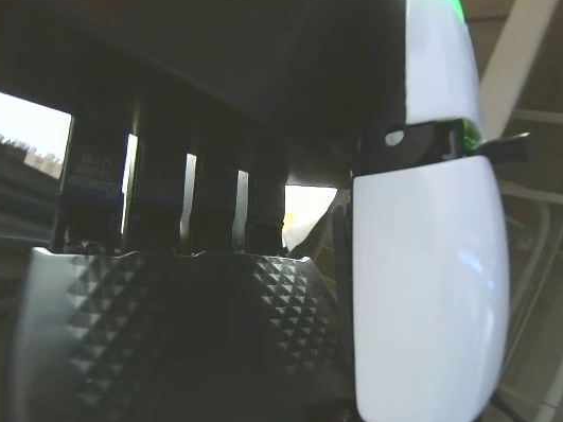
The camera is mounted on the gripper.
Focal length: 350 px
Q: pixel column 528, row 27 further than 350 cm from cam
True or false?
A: false
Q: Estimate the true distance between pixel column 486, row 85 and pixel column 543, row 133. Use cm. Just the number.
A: 37.9
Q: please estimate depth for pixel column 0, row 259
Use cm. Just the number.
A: 55.9
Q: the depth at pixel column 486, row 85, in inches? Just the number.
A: 72.5
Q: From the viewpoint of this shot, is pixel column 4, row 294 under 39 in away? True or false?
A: true
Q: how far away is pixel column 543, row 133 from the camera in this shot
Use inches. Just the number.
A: 70.3
